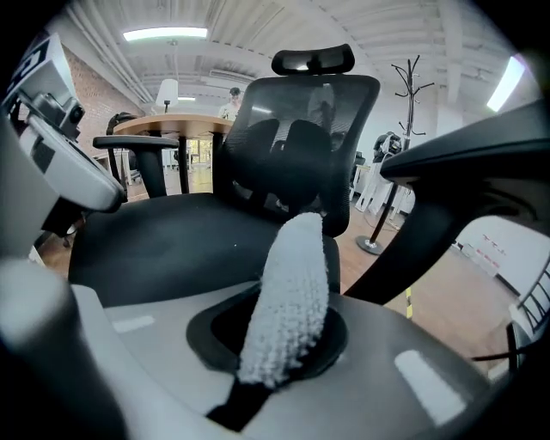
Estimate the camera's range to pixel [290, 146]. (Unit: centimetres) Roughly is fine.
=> Approximately 34 centimetres.
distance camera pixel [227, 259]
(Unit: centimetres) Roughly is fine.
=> Approximately 17 centimetres.
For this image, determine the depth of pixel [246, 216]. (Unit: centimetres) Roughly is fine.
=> Approximately 34 centimetres.
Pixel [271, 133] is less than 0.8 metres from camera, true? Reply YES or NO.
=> YES.
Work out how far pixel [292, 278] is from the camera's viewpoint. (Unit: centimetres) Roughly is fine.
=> Approximately 8 centimetres.
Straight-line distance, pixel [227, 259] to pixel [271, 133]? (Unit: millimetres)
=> Approximately 381 millimetres.
